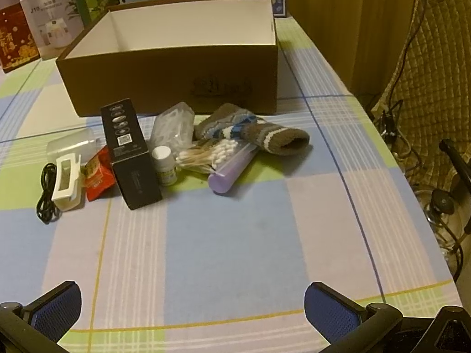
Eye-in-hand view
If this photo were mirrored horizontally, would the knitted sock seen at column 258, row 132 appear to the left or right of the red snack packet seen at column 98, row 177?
left
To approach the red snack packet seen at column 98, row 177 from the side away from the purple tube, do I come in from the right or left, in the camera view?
left
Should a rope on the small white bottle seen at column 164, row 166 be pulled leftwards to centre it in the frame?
no
